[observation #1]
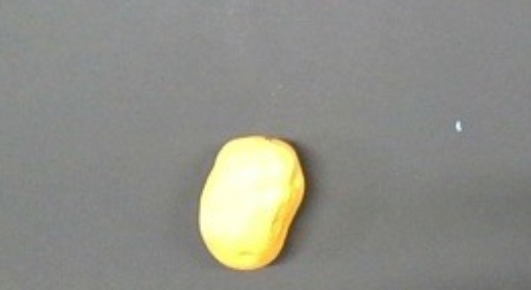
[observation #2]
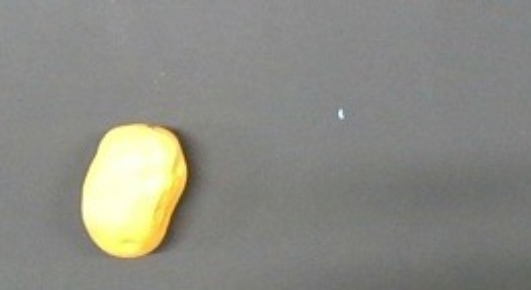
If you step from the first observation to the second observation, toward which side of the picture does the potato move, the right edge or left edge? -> Left edge.
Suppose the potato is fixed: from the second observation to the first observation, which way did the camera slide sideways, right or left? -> Left.
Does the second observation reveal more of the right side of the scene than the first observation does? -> Yes.
